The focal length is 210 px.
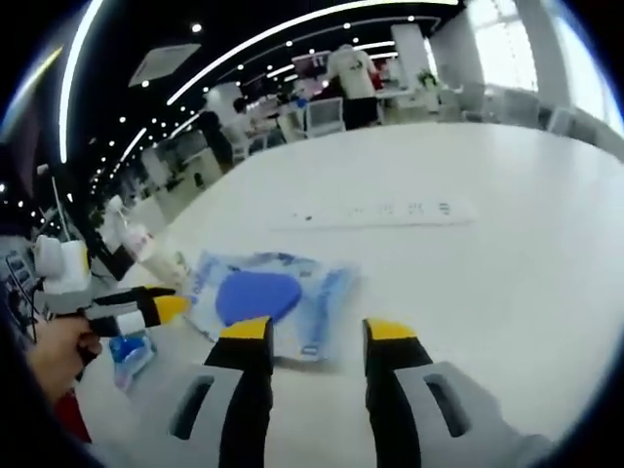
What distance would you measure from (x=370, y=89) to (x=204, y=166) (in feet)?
12.275

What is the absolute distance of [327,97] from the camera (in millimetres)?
1981

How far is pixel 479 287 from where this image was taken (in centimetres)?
14.1

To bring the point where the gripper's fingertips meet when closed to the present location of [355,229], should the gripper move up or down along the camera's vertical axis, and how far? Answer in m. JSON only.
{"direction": "up", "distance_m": 0.056}

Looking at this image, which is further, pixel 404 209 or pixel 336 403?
pixel 404 209

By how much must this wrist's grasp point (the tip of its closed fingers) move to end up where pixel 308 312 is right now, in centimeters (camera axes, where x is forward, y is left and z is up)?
(4.2, 1.8, -1.6)

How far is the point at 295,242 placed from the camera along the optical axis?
278mm

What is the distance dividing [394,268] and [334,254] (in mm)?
71

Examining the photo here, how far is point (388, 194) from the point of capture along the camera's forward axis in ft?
0.995

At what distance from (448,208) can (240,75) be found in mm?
5795

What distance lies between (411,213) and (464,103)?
2.657 metres

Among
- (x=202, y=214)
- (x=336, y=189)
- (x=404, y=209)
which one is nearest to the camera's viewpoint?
(x=404, y=209)

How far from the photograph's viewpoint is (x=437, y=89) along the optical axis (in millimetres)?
1969

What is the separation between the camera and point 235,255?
26.8cm

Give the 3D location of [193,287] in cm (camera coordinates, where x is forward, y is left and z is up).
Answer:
(23.4, 16.4, -7.6)

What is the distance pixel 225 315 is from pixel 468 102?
2.860 m

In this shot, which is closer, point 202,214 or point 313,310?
point 313,310

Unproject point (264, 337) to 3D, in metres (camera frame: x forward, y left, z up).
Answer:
(0.080, 0.023, -0.047)

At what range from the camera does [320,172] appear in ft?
1.517

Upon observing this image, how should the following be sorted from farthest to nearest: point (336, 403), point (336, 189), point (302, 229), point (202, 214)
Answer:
point (202, 214) > point (336, 189) > point (302, 229) > point (336, 403)

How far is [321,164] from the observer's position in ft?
1.650

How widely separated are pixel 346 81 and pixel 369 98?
1.109 ft

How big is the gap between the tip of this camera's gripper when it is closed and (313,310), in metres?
0.044

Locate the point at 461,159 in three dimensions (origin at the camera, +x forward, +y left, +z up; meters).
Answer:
(0.334, -0.304, 0.148)

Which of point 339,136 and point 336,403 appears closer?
point 336,403

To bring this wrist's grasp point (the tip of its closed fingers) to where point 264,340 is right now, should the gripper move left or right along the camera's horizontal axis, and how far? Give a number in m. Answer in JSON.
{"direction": "left", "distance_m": 0.033}

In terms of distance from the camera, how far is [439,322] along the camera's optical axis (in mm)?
135
